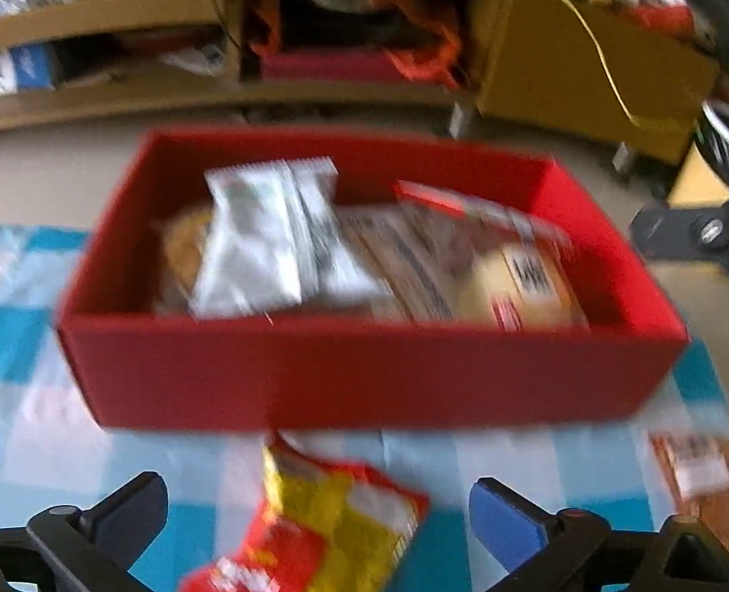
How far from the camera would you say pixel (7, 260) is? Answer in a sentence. The camera is 27.9 cm from pixel (7, 260).
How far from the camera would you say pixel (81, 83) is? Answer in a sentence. The camera is 75.2 cm from pixel (81, 83).
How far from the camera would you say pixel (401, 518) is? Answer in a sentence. The camera is 19.1 cm from pixel (401, 518).
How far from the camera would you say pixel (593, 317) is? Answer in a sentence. The camera is 28.8 cm from pixel (593, 317).
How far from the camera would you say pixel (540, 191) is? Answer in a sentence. The camera is 35.3 cm from pixel (540, 191).
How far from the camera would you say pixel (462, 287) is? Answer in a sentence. The camera is 26.1 cm from pixel (462, 287).
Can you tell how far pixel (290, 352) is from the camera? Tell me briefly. 18.2 cm from the camera.
